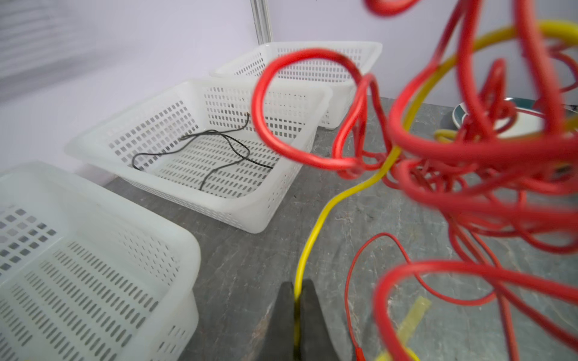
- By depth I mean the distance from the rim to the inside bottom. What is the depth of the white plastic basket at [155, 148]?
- About 9.9cm.
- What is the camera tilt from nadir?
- About 46°.
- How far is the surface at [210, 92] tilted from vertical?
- About 13°.
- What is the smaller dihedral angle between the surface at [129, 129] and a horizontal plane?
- About 75°.
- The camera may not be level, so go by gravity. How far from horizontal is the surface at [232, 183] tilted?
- About 0°.
